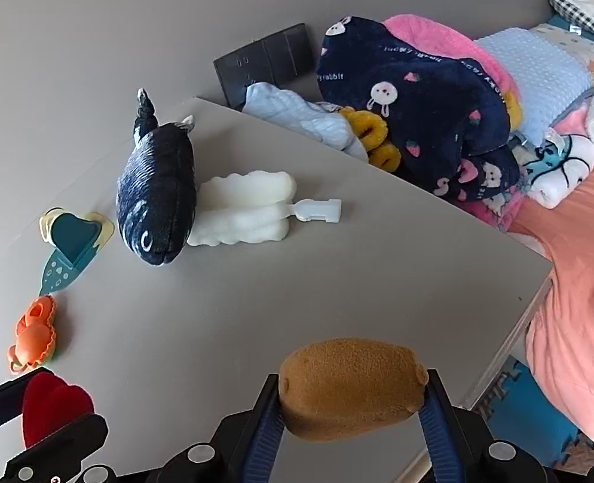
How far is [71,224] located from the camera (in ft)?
1.000

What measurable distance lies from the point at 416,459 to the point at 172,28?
1.750 ft

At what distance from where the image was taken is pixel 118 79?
41.1 cm

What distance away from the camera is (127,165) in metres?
0.286

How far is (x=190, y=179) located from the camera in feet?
0.843

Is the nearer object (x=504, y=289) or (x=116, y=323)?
(x=504, y=289)

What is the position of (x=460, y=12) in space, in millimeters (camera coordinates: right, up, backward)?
(390, 618, -757)

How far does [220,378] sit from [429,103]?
0.378 meters

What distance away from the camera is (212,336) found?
0.730ft

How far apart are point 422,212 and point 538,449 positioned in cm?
82.7

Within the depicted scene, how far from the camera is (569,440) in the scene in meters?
0.628

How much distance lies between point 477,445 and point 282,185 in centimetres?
20.6

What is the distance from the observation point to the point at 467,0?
0.743 m

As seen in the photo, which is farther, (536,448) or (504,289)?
(536,448)

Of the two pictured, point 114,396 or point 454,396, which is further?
point 114,396

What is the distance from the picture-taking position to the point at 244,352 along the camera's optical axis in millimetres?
210

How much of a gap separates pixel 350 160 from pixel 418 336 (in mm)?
168

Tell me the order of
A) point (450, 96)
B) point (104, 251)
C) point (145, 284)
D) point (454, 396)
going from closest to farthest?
1. point (454, 396)
2. point (145, 284)
3. point (104, 251)
4. point (450, 96)

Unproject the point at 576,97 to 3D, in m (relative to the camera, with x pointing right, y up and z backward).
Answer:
(0.590, 0.350, -0.593)

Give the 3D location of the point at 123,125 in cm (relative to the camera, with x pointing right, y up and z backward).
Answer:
(-24.0, 16.3, -44.9)

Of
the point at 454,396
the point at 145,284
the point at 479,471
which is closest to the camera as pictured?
the point at 479,471

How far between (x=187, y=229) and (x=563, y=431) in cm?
97.3

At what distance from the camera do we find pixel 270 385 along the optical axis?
107 mm
